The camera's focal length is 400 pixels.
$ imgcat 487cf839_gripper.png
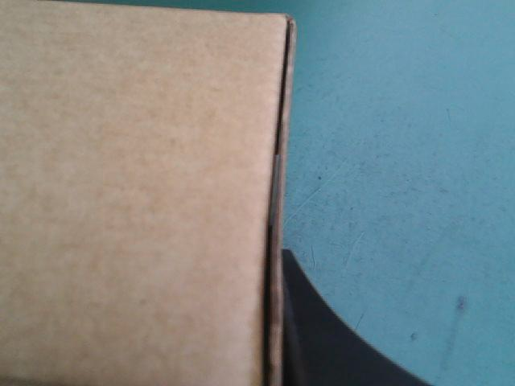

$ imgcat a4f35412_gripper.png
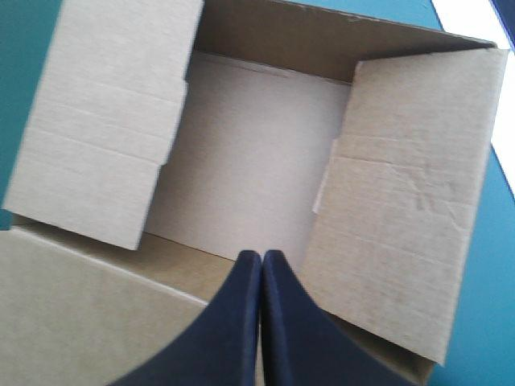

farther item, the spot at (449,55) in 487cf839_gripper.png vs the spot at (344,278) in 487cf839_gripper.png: the spot at (449,55) in 487cf839_gripper.png
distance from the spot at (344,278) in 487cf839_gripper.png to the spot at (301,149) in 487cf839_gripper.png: 9.6 cm
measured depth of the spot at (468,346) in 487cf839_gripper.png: 24.0 cm
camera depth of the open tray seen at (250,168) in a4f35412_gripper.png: 36.1 cm
